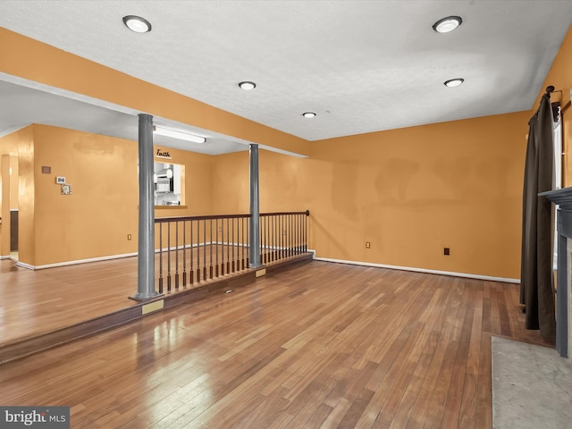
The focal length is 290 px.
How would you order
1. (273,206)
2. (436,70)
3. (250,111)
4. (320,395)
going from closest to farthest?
1. (320,395)
2. (436,70)
3. (250,111)
4. (273,206)

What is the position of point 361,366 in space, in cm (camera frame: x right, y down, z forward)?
(55, 110, 208)

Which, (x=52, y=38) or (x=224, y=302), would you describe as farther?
(x=224, y=302)

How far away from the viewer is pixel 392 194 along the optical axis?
17.0 feet

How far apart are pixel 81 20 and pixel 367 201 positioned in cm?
466

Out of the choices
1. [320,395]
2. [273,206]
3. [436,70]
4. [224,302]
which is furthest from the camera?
[273,206]

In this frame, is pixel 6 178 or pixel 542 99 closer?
pixel 542 99

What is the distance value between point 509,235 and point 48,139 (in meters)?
7.51

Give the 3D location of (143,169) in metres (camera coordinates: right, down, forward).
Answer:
(-1.58, -0.50, 3.18)

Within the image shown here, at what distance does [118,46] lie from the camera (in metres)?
2.40

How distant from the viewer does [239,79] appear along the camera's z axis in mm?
3094

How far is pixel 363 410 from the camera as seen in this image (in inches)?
64.4

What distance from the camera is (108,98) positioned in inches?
109

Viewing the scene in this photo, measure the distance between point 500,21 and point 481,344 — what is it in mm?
2521

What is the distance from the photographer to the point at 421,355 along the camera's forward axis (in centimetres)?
224

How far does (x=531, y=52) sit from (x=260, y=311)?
3.54 m

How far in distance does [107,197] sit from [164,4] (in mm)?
4760

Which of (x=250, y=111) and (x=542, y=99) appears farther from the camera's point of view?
(x=250, y=111)

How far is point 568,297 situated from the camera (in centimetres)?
213

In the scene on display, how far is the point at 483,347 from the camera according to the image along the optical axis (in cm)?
237

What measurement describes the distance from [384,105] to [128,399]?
161 inches

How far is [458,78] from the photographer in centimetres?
308

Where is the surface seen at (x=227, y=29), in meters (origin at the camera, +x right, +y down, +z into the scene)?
(-0.45, -1.41, 2.19)
